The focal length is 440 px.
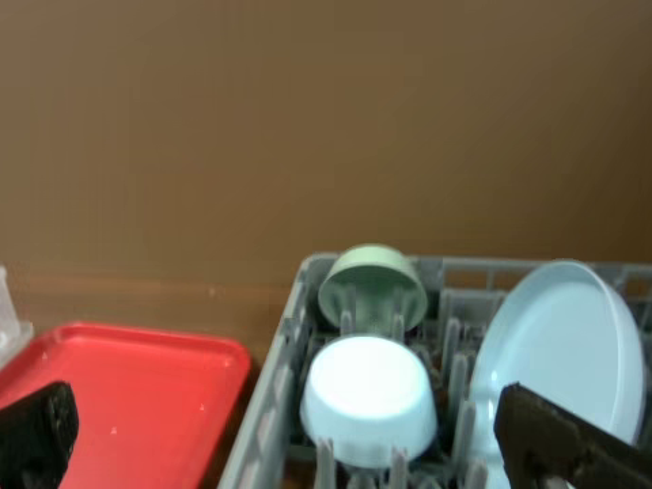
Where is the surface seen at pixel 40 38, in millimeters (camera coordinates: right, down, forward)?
(-382, -275, 551)

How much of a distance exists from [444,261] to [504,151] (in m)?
0.157

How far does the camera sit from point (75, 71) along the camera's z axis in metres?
0.566

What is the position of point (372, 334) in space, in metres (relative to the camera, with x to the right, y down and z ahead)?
(0.055, 0.108, 0.536)

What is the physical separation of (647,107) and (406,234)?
0.300 m

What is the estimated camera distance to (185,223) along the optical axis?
25.61 inches

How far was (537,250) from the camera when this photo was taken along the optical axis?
0.612 metres

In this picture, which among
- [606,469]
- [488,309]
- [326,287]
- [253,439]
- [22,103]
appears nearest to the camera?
[606,469]

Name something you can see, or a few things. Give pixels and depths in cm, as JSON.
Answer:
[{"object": "bowls", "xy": [370, 394], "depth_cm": 35.8}]

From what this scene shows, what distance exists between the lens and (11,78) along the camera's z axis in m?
0.578

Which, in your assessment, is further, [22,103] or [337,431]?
[22,103]

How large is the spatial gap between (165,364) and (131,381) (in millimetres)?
43

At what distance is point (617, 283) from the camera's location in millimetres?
509

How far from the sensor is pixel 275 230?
640 millimetres

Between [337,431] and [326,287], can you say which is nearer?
[337,431]

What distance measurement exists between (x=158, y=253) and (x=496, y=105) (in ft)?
1.704

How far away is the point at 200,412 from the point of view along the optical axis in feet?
1.492

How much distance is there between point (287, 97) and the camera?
0.555 m
